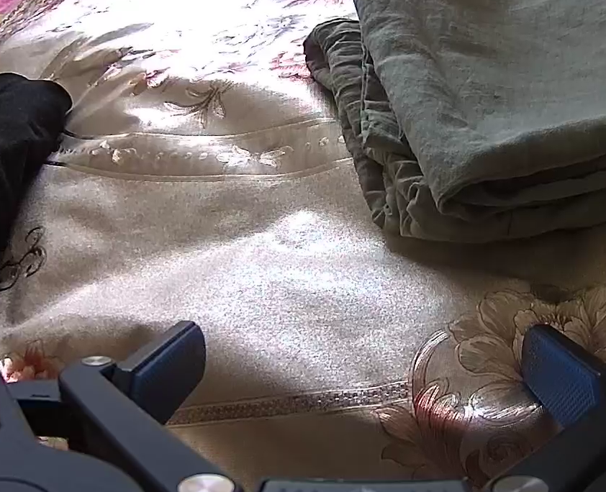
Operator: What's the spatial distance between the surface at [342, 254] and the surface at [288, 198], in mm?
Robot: Looks like 56 millimetres.
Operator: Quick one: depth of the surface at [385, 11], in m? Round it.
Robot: Around 0.24 metres.
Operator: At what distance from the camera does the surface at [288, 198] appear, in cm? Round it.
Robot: The surface at [288, 198] sits about 26 centimetres away.
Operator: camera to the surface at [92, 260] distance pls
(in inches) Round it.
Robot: The camera is 11 inches from the surface at [92, 260].
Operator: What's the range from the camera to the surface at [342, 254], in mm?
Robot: 219 millimetres.
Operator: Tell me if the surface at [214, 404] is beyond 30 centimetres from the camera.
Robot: no
